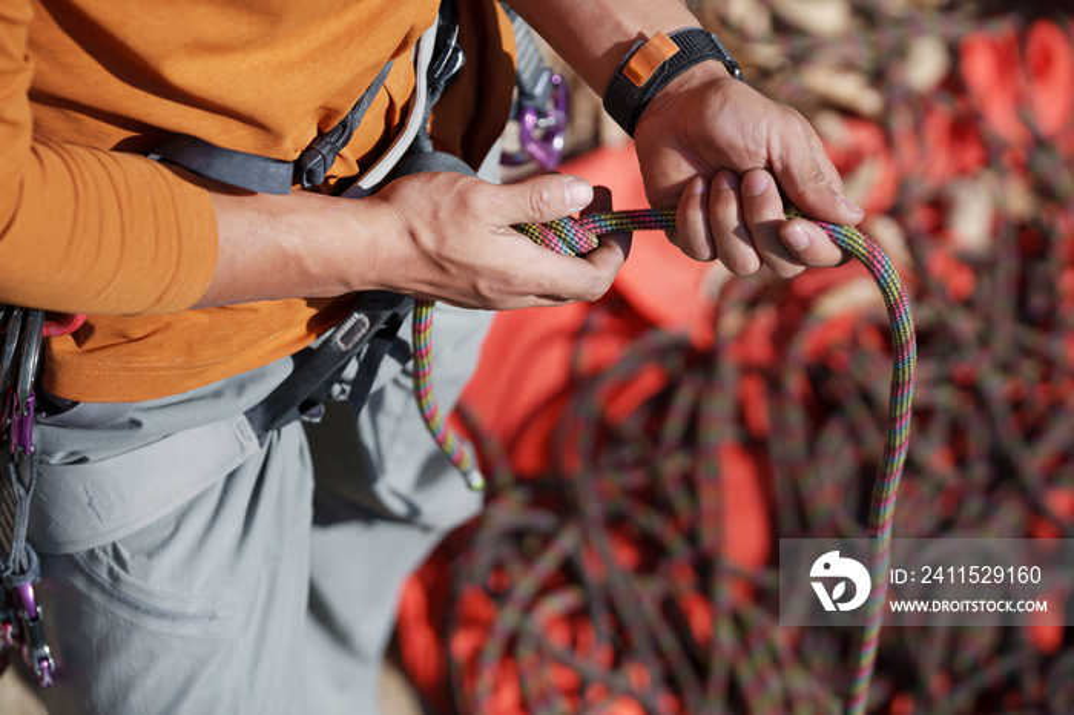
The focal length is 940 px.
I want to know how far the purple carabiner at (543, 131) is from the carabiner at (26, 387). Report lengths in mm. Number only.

388

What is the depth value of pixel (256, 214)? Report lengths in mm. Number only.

424

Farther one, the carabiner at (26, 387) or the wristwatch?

wristwatch

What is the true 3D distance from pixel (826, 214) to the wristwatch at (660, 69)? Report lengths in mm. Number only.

123

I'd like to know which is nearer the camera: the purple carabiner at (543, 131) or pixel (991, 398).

purple carabiner at (543, 131)

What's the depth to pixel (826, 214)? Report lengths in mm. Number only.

485

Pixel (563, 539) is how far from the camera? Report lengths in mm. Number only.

891

